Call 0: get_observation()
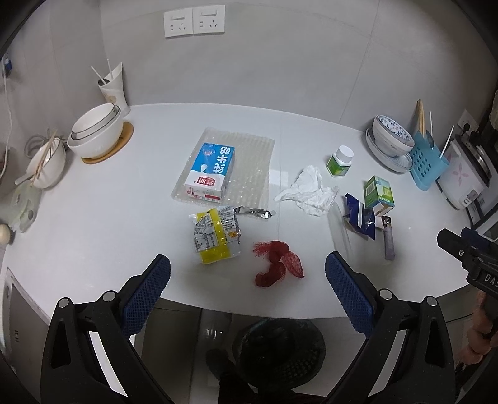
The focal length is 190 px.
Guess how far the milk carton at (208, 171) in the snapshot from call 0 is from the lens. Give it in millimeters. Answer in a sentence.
The camera is 322 millimetres from the milk carton at (208, 171) in the snapshot from call 0.

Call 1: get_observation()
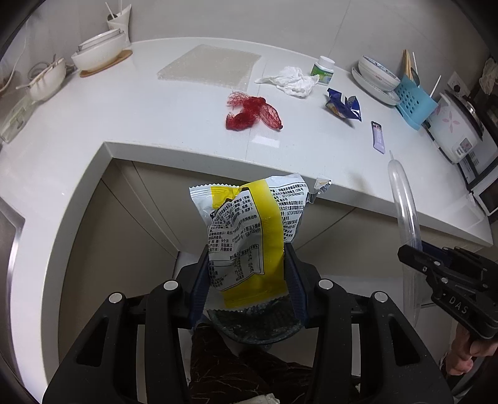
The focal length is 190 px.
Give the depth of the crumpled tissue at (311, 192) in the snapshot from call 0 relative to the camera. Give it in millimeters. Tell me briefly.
About 344 millimetres.

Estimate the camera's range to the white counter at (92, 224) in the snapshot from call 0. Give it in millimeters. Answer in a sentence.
The white counter at (92, 224) in the snapshot from call 0 sits about 294 millimetres away.

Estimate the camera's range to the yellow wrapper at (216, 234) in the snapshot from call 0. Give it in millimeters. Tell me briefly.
Looks like 282 millimetres.

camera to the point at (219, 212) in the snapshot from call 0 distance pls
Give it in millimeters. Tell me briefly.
297 millimetres or so.

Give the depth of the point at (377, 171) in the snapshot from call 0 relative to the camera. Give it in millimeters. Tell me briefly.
About 433 millimetres.

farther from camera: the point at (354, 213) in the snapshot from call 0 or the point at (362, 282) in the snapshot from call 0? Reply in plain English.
Looks like the point at (354, 213) in the snapshot from call 0.

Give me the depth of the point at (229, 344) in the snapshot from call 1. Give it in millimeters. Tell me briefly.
715 millimetres, roughly.

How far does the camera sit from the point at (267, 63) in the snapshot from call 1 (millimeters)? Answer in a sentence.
The camera is 371 millimetres from the point at (267, 63) in the snapshot from call 1.

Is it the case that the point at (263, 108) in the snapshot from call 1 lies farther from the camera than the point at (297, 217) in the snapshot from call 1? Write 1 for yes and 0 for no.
1

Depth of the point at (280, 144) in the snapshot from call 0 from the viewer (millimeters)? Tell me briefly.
444 millimetres from the camera.

